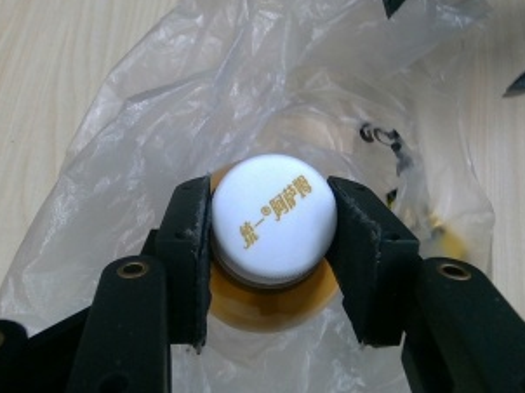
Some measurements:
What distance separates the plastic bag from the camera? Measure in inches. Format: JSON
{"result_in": 7.8}

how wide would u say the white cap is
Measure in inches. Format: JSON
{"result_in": 1.2}

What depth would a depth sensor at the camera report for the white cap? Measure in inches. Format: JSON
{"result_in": 3.6}

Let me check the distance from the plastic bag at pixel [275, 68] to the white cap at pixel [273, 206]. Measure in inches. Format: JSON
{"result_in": 5.0}

